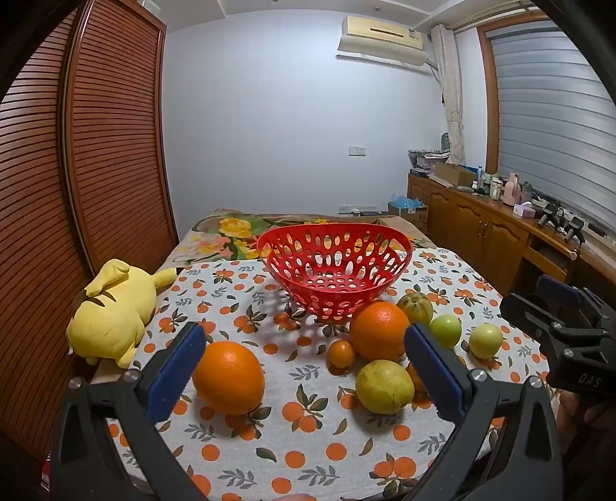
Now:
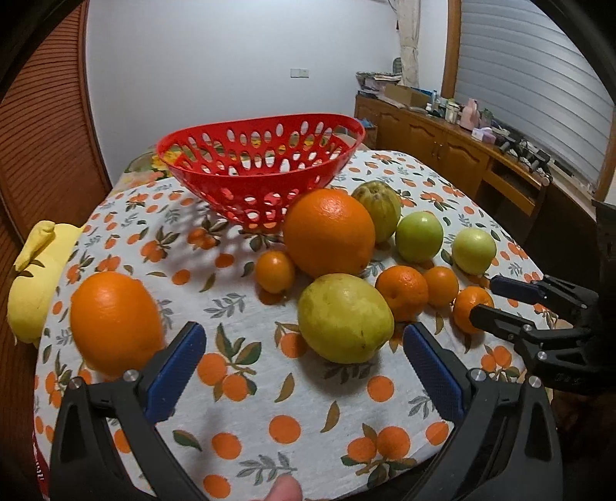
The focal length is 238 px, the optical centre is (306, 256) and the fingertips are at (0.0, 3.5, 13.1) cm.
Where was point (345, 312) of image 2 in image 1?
[385, 383]
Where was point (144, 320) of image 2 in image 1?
[258, 376]
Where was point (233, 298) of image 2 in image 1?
[310, 368]
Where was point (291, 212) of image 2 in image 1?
[356, 318]
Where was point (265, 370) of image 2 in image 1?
[329, 415]
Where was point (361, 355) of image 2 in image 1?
[391, 408]
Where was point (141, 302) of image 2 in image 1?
[254, 365]
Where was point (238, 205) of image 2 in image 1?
[316, 303]
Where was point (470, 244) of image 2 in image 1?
[482, 337]
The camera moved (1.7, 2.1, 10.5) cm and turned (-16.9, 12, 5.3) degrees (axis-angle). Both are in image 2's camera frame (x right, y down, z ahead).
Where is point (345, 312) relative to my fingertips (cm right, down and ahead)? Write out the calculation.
In image 1: (385, 383)
Lens distortion: too large to triangulate
Depth: about 13.1 cm
Right of the camera = (x - centre x) * depth / focal length = (345 - 306) * 13.1 / 238 = 2.1 cm
Down from the camera = (y - centre y) * depth / focal length = (312 - 256) * 13.1 / 238 = 3.1 cm
Offset = (right, down, depth) - fingertips = (2.1, 3.1, 13.1) - (0.0, 3.5, 13.1) = (2.1, -0.4, 0.0) cm
If I closed now, would that point be between the fingertips? maybe
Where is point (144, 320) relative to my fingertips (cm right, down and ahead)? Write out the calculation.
In image 1: (258, 376)
Lens distortion: too large to triangulate
Depth: about 12.2 cm
Right of the camera: about -10.4 cm
Down from the camera: about 4.1 cm
Offset = (right, down, depth) - fingertips = (-10.4, 4.1, 12.2) - (0.0, 3.5, 13.1) = (-10.4, 0.6, -0.9) cm
If I closed now, would that point be between the fingertips? no
